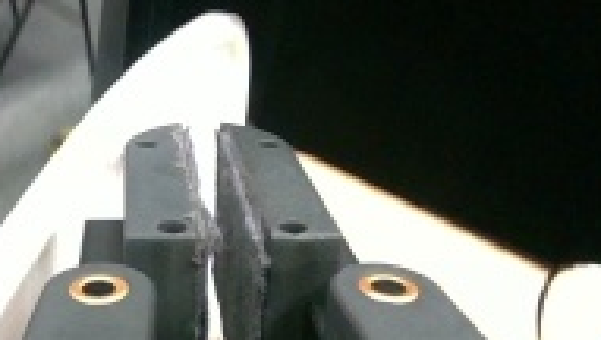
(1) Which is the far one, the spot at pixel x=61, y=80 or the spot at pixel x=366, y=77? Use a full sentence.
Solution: Between the spot at pixel x=61, y=80 and the spot at pixel x=366, y=77, the more distant from the lens is the spot at pixel x=61, y=80.
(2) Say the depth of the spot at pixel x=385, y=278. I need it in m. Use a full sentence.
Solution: From the lens, the spot at pixel x=385, y=278 is about 0.08 m away.
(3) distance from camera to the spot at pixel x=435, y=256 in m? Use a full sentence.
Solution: The spot at pixel x=435, y=256 has a depth from the camera of 0.73 m.
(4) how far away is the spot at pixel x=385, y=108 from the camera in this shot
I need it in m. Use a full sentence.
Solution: Looking through the camera, the spot at pixel x=385, y=108 is about 1.42 m away.
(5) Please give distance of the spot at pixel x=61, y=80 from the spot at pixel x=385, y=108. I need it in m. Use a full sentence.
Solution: Between the spot at pixel x=61, y=80 and the spot at pixel x=385, y=108, the distance is 1.18 m.
